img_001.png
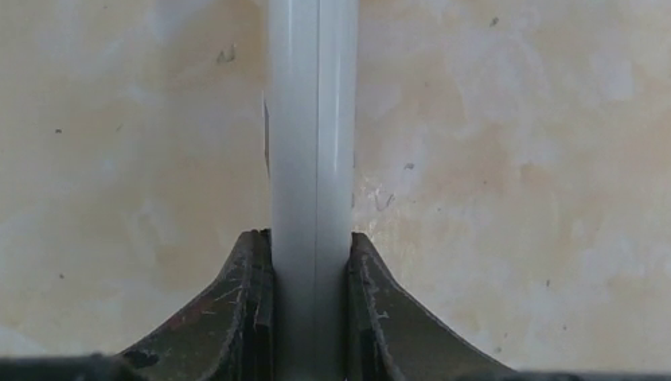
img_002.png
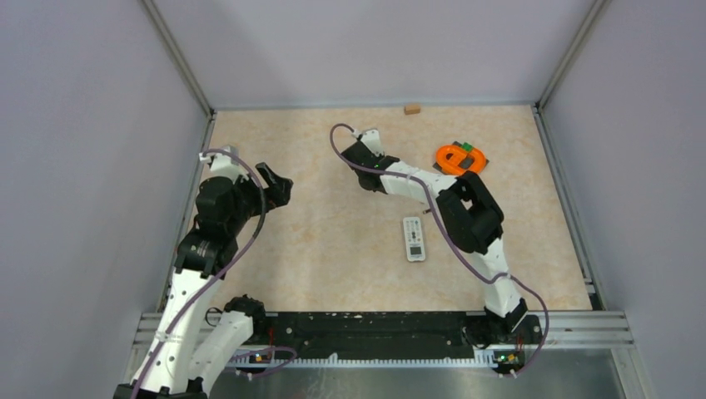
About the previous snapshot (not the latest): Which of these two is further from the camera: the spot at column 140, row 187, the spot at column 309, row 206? The spot at column 140, row 187.
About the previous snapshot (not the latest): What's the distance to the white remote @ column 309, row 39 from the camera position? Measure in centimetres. I'd say 10.0 cm.
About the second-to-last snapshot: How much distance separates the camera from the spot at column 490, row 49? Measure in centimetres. The depth is 18.8 cm.
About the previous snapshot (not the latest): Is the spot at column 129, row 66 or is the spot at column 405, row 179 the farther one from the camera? The farther one is the spot at column 405, row 179.
